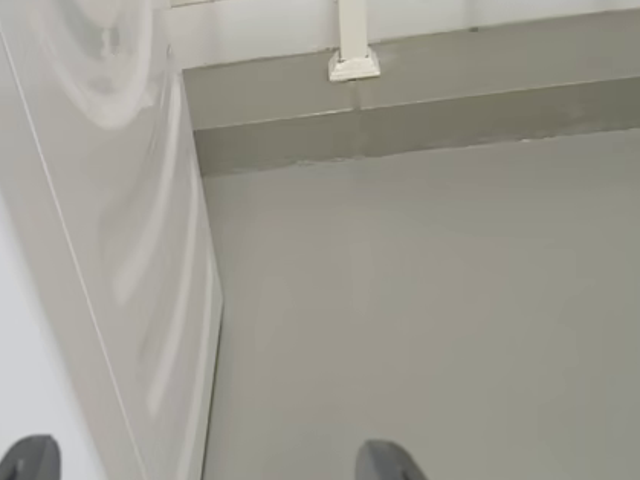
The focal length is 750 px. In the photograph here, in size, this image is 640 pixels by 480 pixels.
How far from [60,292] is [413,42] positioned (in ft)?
3.127

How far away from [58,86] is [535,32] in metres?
0.945

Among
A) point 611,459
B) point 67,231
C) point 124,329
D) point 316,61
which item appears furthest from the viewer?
point 316,61

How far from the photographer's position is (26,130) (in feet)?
0.987

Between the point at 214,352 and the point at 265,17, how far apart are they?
574 mm

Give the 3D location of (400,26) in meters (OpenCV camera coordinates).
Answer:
(0.112, -0.303, 1.177)

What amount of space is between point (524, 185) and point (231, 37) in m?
0.463

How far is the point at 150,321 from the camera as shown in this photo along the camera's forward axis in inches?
18.74

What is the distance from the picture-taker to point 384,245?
2.891 ft

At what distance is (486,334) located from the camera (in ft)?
2.407

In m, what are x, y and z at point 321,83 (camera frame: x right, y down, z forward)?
(-0.001, -0.213, 1.096)

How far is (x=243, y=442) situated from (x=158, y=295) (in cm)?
19.8

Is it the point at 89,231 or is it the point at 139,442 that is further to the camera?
the point at 139,442

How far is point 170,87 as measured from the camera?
617 mm

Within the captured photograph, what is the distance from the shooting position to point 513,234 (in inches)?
34.40

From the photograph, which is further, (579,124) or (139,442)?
(579,124)

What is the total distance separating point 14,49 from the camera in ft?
0.962

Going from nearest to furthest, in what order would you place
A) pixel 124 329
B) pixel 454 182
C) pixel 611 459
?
pixel 124 329
pixel 611 459
pixel 454 182

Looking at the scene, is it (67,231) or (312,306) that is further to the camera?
(312,306)

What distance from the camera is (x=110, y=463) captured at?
36.5cm

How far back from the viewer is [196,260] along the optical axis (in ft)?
2.163

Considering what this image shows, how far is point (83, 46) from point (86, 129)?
43 mm

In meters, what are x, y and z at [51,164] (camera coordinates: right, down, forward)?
(-0.116, -0.034, 0.323)
